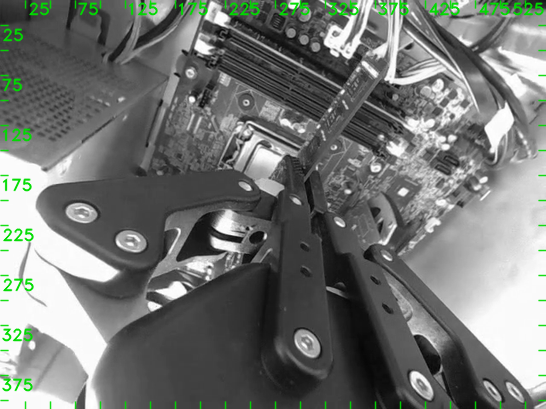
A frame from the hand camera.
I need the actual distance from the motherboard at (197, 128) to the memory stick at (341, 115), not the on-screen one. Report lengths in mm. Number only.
142
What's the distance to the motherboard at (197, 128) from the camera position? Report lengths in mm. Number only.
261
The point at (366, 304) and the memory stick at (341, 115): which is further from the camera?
memory stick at (341, 115)
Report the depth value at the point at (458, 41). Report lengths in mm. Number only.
173
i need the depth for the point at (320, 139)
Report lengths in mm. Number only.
162
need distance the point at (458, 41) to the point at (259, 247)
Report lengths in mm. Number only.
151
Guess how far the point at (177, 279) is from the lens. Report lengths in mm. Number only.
274
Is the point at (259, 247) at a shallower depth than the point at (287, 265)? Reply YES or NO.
NO
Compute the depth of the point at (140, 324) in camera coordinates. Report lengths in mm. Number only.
63
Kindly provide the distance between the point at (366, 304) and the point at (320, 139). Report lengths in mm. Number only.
95
